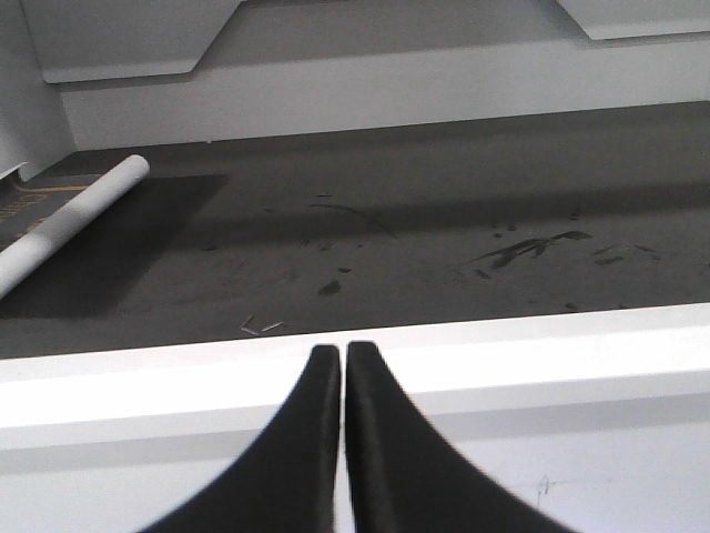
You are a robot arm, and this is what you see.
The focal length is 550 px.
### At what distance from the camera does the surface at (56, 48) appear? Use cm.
about 95.0 cm

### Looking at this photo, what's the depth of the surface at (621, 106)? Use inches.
about 41.2 in

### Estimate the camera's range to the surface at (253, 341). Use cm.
about 37.3 cm

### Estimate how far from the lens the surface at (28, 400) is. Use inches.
about 13.5 in

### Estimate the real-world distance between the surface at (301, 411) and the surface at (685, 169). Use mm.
about 763 mm

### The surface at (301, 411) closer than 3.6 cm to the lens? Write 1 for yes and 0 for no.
0

